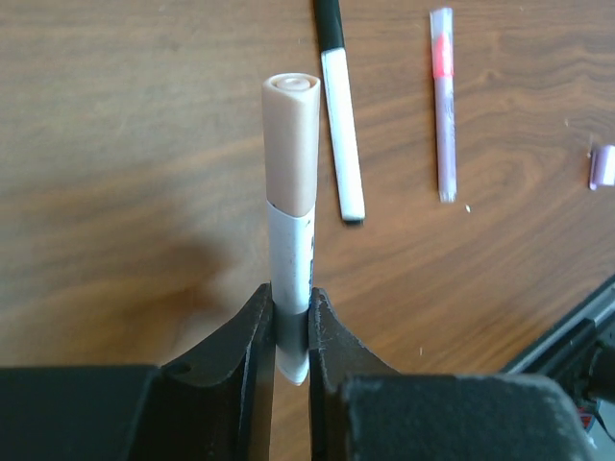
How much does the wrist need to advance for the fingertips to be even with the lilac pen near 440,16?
0.168m.

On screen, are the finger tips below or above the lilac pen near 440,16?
Below.

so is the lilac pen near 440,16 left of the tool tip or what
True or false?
False.

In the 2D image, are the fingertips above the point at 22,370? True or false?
True.

